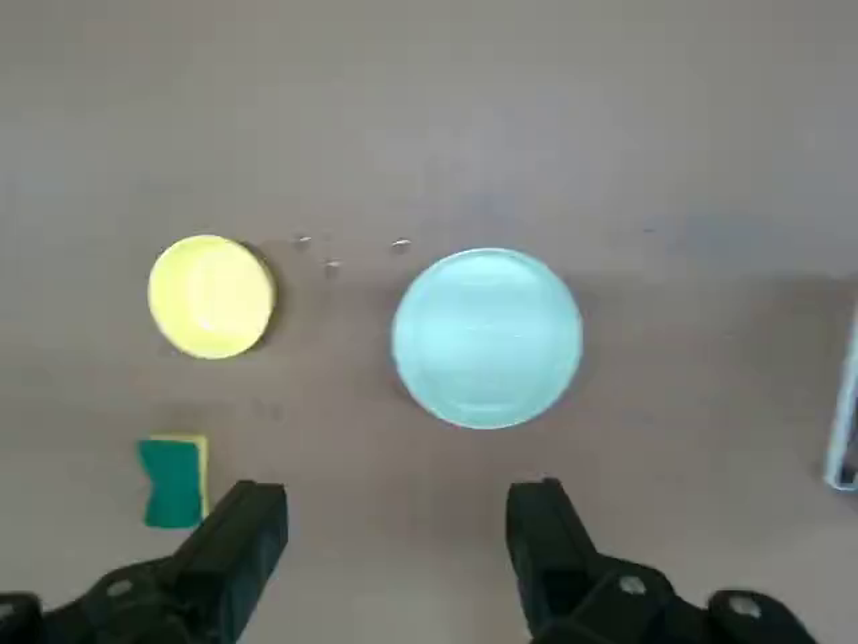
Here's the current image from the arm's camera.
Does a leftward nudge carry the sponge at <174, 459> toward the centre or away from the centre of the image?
away from the centre
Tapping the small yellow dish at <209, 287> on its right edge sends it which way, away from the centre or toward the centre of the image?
away from the centre
